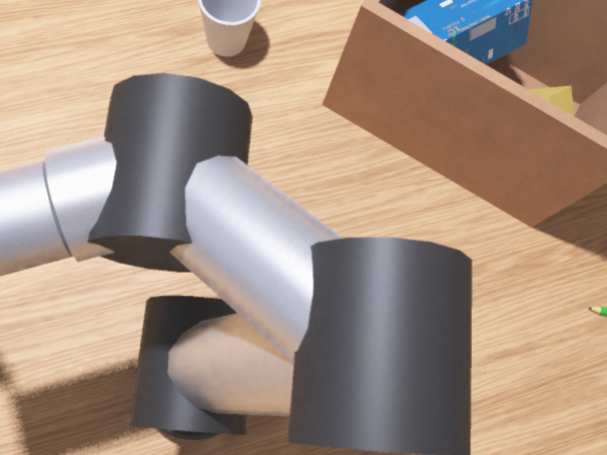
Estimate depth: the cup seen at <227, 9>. 86.7 cm
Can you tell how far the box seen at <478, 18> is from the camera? 75.2 cm
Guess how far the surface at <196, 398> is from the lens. 52.1 cm
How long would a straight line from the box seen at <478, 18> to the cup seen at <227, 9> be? 30.4 cm
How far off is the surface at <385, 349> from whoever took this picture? 33.8 cm
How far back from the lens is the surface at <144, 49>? 86.7 cm
